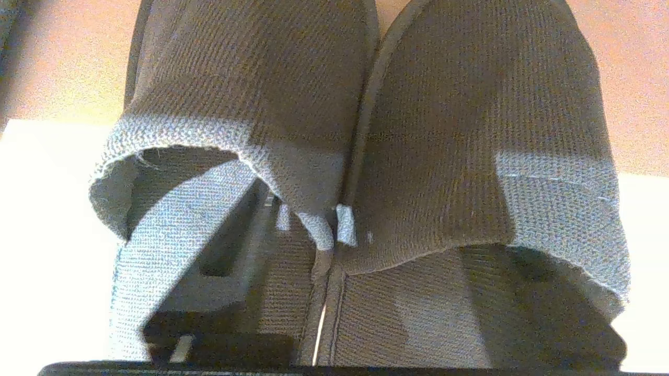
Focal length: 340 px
### Depth estimate for the point at (648, 164), please. In cm, please. Round it. Reply in plain English.
18 cm, roughly.

### distance the point at (600, 26) and the point at (618, 89)
In cm, please. Round it. Reply in plain English.
It's about 4 cm.

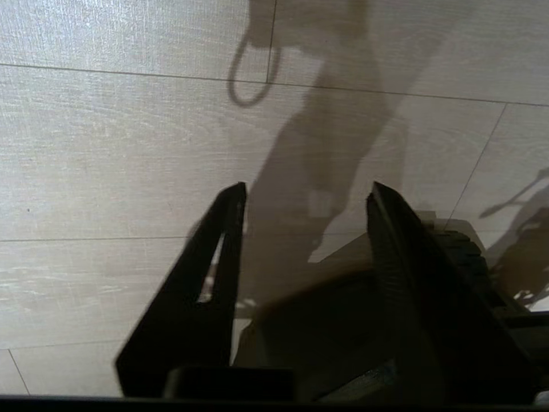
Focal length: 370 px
### Depth estimate for the point at (289, 114), please. In cm, please. Round it. Reply in plain English.
40 cm, roughly.

### distance the point at (494, 229) and the point at (353, 155)
In cm, please. Round it. Reply in plain English.
It's about 28 cm.

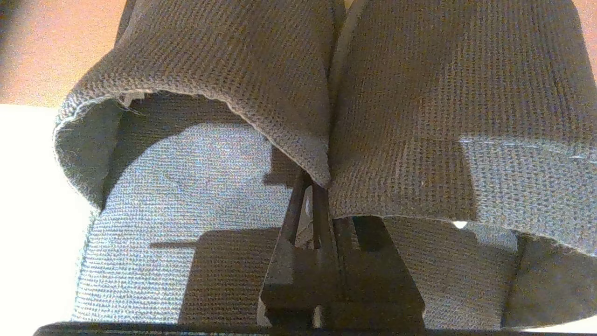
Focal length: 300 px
### Depth estimate for the point at (149, 125), please. In cm, please. Round it. Reply in plain English.
16 cm, roughly.

### distance the point at (162, 196) and the point at (181, 156)
In cm, please. Round it. Reply in plain English.
It's about 2 cm.

